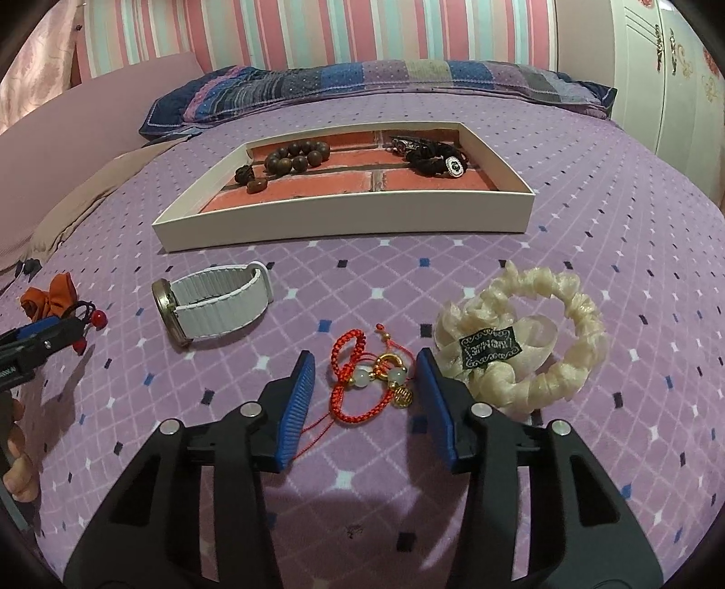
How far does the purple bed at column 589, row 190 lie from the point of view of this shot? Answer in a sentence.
The camera is 0.242 m from the purple bed at column 589, row 190.

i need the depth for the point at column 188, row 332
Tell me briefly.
About 0.133 m.

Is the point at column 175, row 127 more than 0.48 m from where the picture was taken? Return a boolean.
True

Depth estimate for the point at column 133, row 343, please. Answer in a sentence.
It's roughly 0.149 m from the lens.

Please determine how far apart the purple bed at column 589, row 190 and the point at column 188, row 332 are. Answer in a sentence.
It comes to 0.417 m.

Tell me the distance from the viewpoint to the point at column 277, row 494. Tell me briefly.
Close to 0.086 m.

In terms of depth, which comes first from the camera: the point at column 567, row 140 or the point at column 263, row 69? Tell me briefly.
Going with the point at column 567, row 140.

